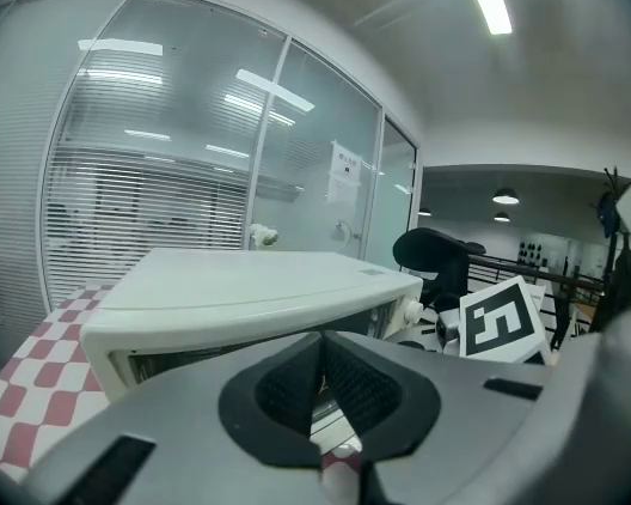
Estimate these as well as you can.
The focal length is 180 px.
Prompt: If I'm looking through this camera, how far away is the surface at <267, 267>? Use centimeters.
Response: About 27cm.

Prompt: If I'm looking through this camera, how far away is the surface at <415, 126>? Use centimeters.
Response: About 176cm.

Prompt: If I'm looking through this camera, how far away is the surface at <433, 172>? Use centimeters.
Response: About 209cm.

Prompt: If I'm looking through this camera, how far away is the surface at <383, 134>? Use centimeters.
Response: About 141cm.

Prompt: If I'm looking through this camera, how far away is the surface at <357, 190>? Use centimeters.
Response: About 139cm.

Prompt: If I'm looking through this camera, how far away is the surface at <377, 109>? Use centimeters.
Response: About 134cm.

